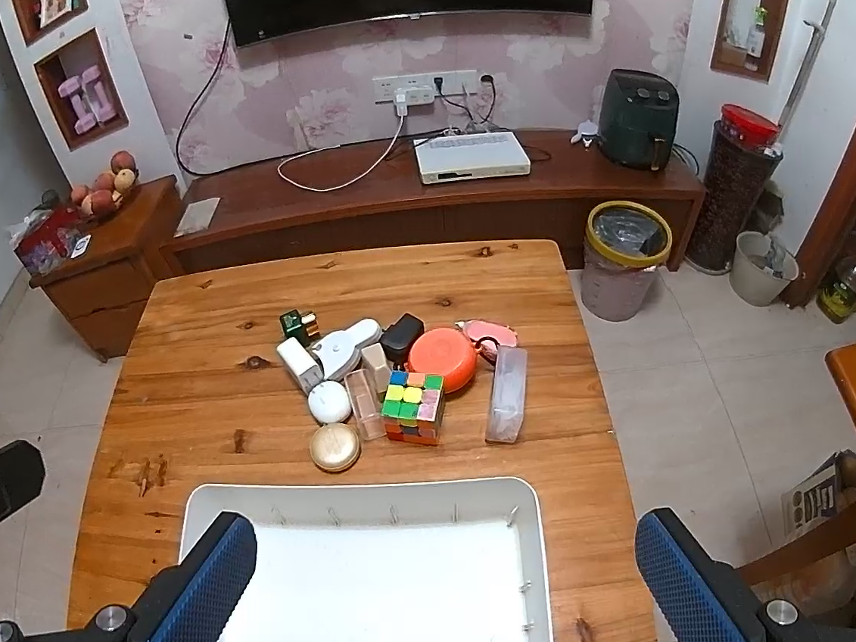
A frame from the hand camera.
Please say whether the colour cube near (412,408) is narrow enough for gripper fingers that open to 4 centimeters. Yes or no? no
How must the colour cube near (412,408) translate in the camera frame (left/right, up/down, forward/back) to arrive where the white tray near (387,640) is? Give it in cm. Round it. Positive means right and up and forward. -2, -20, -8
